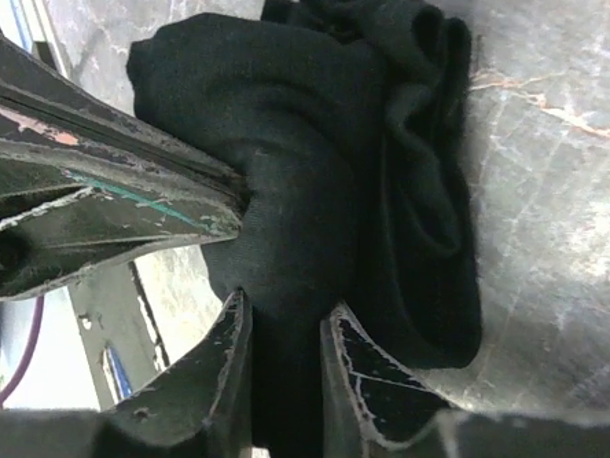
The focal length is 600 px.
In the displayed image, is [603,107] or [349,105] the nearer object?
[603,107]

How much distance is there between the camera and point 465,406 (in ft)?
0.465

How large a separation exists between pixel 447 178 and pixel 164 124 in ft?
0.224

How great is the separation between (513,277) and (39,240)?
12.2cm

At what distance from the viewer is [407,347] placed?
13.8 centimetres

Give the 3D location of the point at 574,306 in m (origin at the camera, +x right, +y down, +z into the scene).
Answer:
(0.053, 0.015, 0.118)

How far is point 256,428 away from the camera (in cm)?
12.9

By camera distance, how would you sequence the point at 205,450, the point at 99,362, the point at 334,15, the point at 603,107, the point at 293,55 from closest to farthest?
the point at 205,450 < the point at 603,107 < the point at 293,55 < the point at 334,15 < the point at 99,362

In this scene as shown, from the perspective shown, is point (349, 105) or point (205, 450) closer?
point (205, 450)

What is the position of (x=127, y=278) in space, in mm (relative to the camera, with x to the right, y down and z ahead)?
(-102, 28, 339)

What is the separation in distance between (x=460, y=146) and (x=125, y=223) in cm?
8.3

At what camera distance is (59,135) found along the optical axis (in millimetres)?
126

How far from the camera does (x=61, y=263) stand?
0.518ft

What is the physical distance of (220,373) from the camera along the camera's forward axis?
92 mm

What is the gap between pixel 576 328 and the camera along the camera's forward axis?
11.8 cm

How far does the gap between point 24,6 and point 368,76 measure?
0.499m

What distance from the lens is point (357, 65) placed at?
13.4cm

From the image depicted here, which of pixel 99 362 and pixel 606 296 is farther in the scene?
pixel 99 362

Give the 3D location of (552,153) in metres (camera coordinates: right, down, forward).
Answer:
(0.050, -0.015, 0.120)

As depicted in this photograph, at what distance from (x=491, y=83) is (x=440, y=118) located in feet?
0.046

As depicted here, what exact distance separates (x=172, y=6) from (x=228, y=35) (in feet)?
0.500

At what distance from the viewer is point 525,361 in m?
0.127

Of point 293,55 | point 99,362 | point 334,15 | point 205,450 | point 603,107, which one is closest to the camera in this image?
point 205,450
